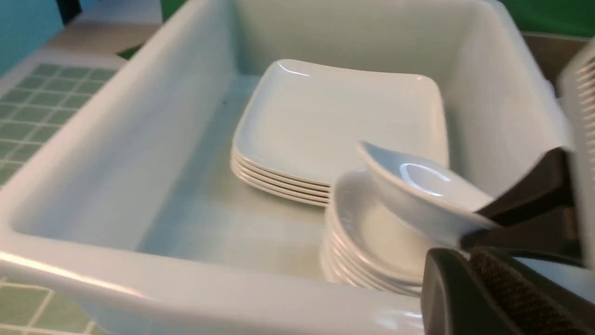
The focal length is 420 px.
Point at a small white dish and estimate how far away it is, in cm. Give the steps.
Position in the image: (254, 183)
Endpoints: (232, 171), (321, 206)
Apparent size = √((321 − 232)² + (206 − 171)²) = 96 px
Physical size ≈ 10.4 cm
Depth = focal length × physical size ÷ apparent size = 420 × 10.4 ÷ 96 = 45.5 cm
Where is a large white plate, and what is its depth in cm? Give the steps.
Position in the image: (321, 107)
Endpoints: (243, 114), (447, 138)
Apparent size = √((447 − 243)² + (138 − 114)²) = 205 px
Physical size ≈ 23.6 cm
Depth = focal length × physical size ÷ apparent size = 420 × 23.6 ÷ 205 = 48.4 cm
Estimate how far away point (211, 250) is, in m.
0.414
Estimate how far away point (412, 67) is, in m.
0.636
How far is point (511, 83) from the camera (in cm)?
43.8
